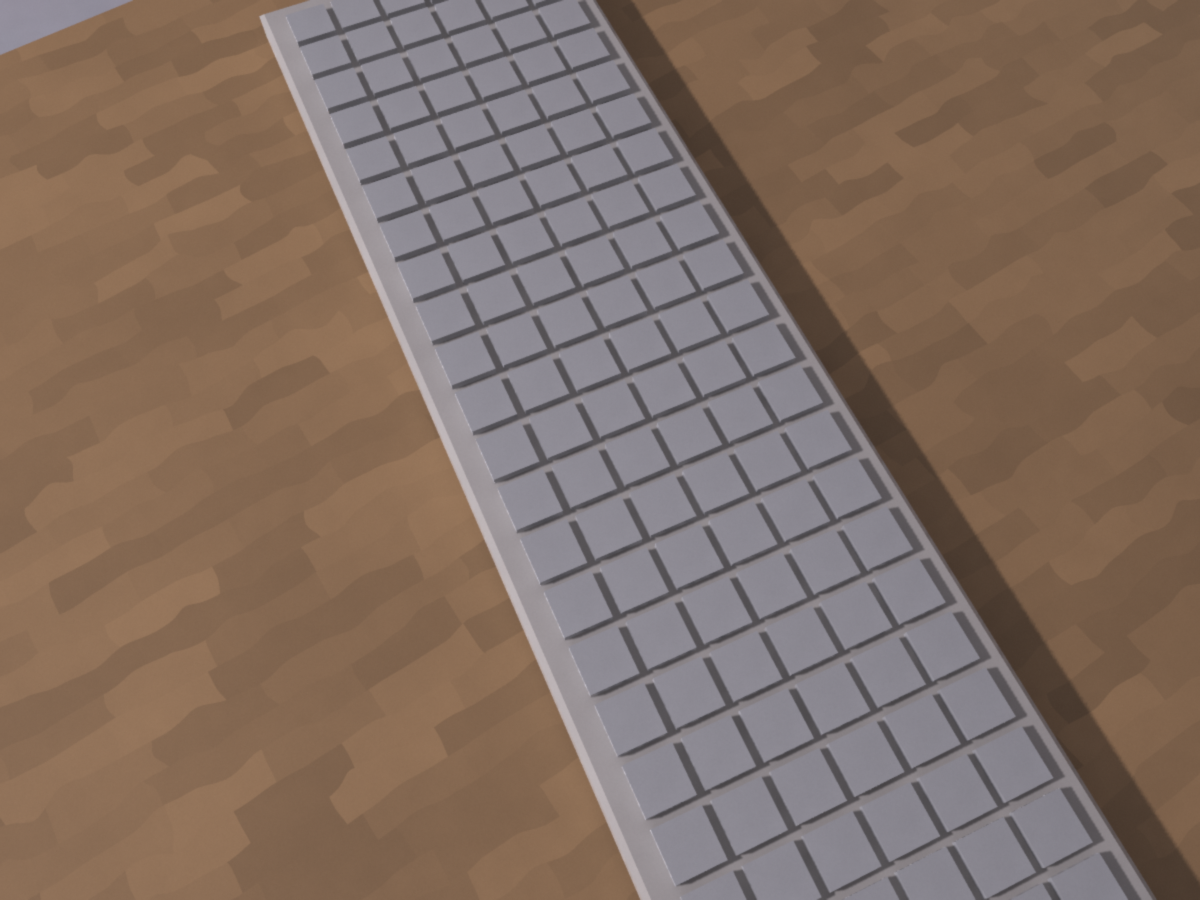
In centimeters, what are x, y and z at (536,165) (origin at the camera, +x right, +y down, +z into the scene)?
(-2.4, -10.7, 39.8)

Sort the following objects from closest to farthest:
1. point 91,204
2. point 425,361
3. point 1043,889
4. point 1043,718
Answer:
point 1043,889 < point 1043,718 < point 425,361 < point 91,204

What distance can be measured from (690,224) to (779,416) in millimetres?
83

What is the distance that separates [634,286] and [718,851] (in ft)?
0.624

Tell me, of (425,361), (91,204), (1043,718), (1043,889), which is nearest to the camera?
(1043,889)

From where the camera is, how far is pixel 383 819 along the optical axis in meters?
0.312

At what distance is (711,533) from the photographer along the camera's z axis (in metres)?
0.336

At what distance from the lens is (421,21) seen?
426mm

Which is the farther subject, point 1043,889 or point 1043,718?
point 1043,718

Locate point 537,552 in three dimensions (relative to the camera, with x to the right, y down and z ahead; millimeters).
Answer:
(-20, 32, 330)

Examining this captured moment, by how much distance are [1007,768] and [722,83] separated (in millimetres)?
284

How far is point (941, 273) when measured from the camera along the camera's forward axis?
1.300 ft

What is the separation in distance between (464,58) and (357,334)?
12.3 cm

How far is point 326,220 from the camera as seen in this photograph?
405mm

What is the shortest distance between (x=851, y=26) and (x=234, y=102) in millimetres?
260

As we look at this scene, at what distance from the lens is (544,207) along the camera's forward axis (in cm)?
39.0

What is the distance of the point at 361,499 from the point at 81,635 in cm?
9.6

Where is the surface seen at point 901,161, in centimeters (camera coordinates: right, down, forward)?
(12.0, -11.4, 41.9)

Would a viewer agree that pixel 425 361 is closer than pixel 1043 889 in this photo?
No

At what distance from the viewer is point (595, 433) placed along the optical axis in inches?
13.83

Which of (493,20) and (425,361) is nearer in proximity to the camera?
(425,361)

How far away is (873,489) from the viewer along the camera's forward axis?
0.340 metres

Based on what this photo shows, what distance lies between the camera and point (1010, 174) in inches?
16.40
